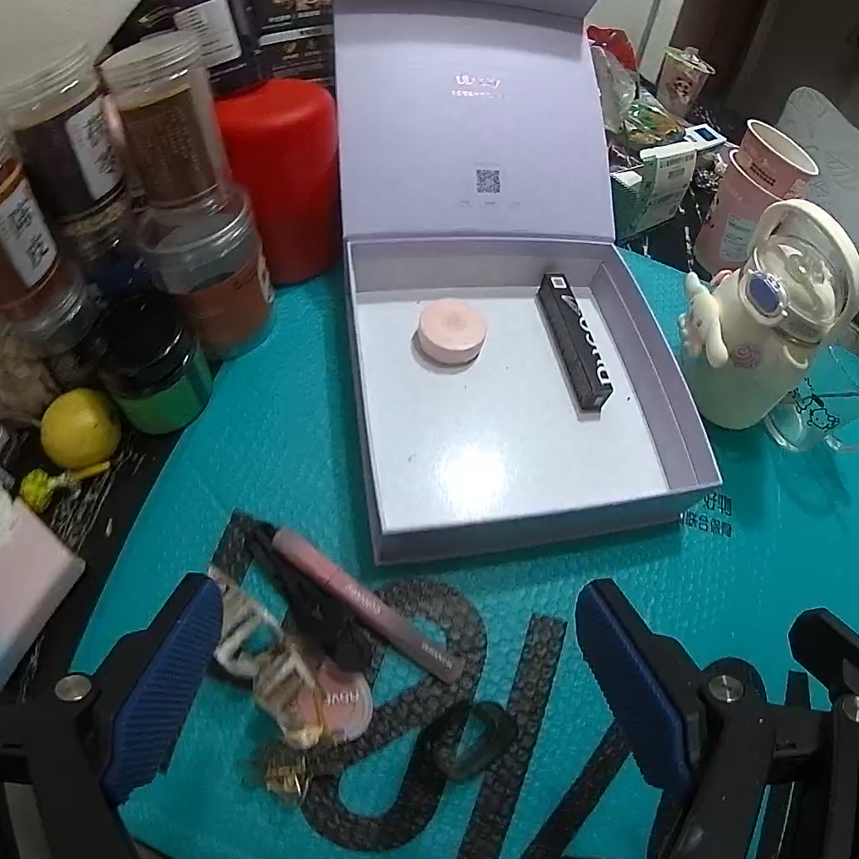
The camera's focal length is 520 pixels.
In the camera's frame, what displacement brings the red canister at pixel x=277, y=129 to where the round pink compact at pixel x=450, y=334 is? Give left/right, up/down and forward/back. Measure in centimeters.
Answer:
11.8 cm right, 13.1 cm down, 7.1 cm forward
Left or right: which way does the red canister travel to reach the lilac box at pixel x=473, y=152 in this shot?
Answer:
right
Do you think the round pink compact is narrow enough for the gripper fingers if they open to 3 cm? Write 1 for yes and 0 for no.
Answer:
0
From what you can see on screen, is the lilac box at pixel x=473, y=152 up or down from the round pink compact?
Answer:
up
